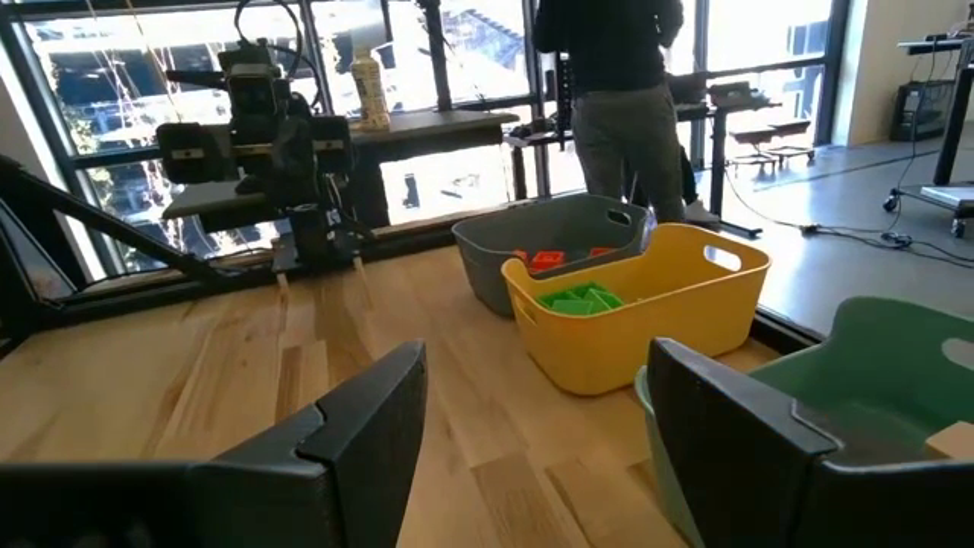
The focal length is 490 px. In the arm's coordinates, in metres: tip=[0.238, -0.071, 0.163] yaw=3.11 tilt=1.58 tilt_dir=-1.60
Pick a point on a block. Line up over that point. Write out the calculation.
Block: pixel (951, 442)
Where the gripper would land: below the picture
Gap right in the picture ≈ 0.185 m
Gap up in the picture ≈ 0.088 m
Picture right, in the arm's axes = (cos(yaw), sin(yaw)) = (cos(3.11), sin(3.11)) = (-1.000, 0.032)
Picture up, in the arm's axes = (-sin(yaw), cos(yaw)) = (-0.032, -1.000)
Move = gap right × picture right + gap up × picture up = 0.185 × (-1.000, 0.032) + 0.088 × (-0.032, -1.000) = (-0.188, -0.082) m
Goal = tip + move = (0.238, -0.071) + (-0.188, -0.082) = (0.050, -0.153) m
Distance to move = √((-0.188)² + (-0.082)²) = 0.205 m
Lined up before the move (within 0.02 m)? 0.205 ≥ 0.02, so no
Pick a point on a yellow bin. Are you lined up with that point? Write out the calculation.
Yellow bin: pixel (681, 296)
Where the gripper would land: below the picture
Gap right in the picture ≈ 0.114 m
Gap up in the picture ≈ 0.237 m
Picture right, in the arm's axes = (cos(yaw), sin(yaw)) = (cos(3.11), sin(3.11)) = (-1.000, 0.032)
Picture up, in the arm's axes = (-sin(yaw), cos(yaw)) = (-0.032, -1.000)
Move = gap right × picture right + gap up × picture up = 0.114 × (-1.000, 0.032) + 0.237 × (-0.032, -1.000) = (-0.122, -0.233) m
Goal = tip + move = (0.238, -0.071) + (-0.122, -0.233) = (0.116, -0.304) m
Distance to move = √((-0.122)² + (-0.233)²) = 0.263 m
Lined up (within 0.02 m)? 0.263 ≥ 0.02, so no
